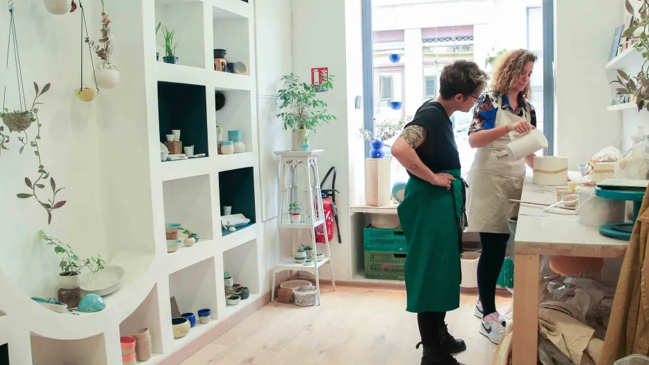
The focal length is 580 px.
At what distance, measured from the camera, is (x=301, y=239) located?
4.31 meters

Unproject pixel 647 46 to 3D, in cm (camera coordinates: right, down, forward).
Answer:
(127, -53, 219)

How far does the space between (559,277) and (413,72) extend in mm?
2437

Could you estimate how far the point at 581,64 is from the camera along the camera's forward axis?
12.2ft

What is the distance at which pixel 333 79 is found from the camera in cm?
416

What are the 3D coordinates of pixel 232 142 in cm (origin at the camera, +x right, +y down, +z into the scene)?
(-56, -24, 356)

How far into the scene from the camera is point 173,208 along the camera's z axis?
3.40 m

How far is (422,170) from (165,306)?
1.45m

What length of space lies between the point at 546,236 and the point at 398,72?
3.09 meters

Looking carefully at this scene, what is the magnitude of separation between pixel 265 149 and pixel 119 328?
1582 millimetres

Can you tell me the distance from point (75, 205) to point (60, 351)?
0.65 meters

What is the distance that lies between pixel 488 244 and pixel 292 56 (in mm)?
2120

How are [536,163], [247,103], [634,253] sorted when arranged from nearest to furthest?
1. [634,253]
2. [536,163]
3. [247,103]

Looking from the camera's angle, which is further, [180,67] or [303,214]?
[303,214]

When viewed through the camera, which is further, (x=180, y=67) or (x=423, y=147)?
(x=180, y=67)

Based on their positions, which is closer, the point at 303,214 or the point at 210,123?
the point at 210,123

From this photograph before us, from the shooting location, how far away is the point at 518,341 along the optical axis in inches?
62.3

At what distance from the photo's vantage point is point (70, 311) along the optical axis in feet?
8.17

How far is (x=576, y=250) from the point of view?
154 centimetres

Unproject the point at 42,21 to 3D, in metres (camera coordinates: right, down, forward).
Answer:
(-1.19, -0.68, 2.52)

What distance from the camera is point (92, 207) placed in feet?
9.24

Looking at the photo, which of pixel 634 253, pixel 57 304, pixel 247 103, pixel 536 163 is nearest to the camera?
pixel 634 253

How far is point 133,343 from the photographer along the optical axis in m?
2.74
